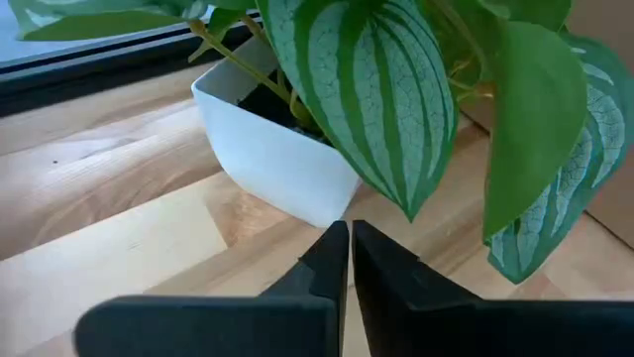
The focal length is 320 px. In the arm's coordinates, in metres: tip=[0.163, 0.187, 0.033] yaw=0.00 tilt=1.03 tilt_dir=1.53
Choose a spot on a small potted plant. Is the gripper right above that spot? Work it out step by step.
Small potted plant: at (370, 65)
Where the gripper would land: (349, 237)
Gap right in the image ≈ 0.000 m
Gap up in the image ≈ 0.016 m
Image right, in the arm's axes = (cos(yaw), sin(yaw)) = (cos(0.00), sin(0.00)) = (1.000, 0.000)
Image up, in the arm's axes = (-sin(yaw), cos(yaw)) = (0.000, 1.000)
Move = gap right · image right + gap up · image up = 0.000 · (1.000, 0.000) + 0.016 · (0.000, 1.000) = (0.000, 0.016) m
Target = tip + move = (0.163, 0.187) + (0.000, 0.016) = (0.163, 0.203) m
Distance to move = √(0.000² + 0.016²) = 0.016 m
Lined up (within 0.02 m)? 0.016 < 0.02, so yes
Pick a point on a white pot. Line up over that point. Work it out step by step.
White pot: at (284, 168)
Where the gripper would land: (349, 237)
Gap right in the image ≈ -0.025 m
Gap up in the image ≈ 0.043 m
Image right, in the arm's axes = (cos(yaw), sin(yaw)) = (cos(0.00), sin(0.00)) = (1.000, 0.000)
Image up, in the arm's axes = (-sin(yaw), cos(yaw)) = (0.000, 1.000)
Move = gap right · image right + gap up · image up = -0.025 · (1.000, 0.000) + 0.043 · (0.000, 1.000) = (-0.025, 0.043) m
Target = tip + move = (0.163, 0.187) + (-0.025, 0.043) = (0.138, 0.230) m
Distance to move = √((-0.025)² + 0.043²) = 0.050 m
Lined up to begin with (within 0.02 m)? 0.050 ≥ 0.02, so no
